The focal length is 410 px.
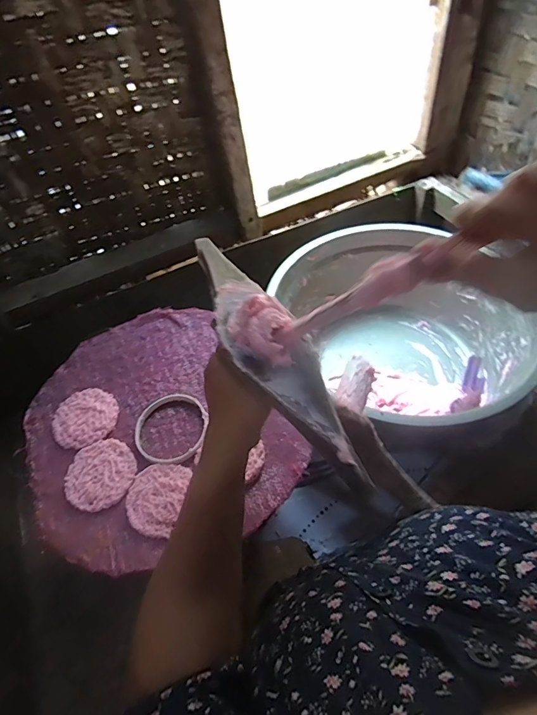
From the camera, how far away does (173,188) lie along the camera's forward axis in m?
0.824

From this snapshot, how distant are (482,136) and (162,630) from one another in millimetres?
1063

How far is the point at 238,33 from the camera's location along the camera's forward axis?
0.967 meters

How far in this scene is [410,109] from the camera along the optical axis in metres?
0.945

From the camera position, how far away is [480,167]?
941mm

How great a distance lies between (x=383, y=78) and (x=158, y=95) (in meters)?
0.543

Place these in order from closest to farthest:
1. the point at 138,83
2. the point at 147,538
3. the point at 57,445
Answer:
the point at 147,538 < the point at 57,445 < the point at 138,83

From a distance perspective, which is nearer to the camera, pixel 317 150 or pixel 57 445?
pixel 57 445

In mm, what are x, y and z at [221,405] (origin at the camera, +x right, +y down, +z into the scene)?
(-37, 38, 326)

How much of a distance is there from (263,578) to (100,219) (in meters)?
0.708

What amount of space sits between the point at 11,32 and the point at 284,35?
24.66 inches

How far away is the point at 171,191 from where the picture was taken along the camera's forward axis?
2.716 feet

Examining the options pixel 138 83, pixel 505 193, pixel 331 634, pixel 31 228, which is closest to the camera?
pixel 505 193

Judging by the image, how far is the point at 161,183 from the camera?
808 millimetres

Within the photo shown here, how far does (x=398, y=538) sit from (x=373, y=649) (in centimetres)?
12.8

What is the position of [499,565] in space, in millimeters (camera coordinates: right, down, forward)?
(148, 134, 264)

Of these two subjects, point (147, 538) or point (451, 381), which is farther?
point (451, 381)

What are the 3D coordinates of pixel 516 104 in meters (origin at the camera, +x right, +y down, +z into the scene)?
(0.483, -0.493, 0.802)

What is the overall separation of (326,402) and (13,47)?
2.270 ft

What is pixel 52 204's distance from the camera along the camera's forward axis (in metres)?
0.754

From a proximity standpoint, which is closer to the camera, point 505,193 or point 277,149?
point 505,193

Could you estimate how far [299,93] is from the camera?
1.049 metres

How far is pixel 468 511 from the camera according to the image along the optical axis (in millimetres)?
346
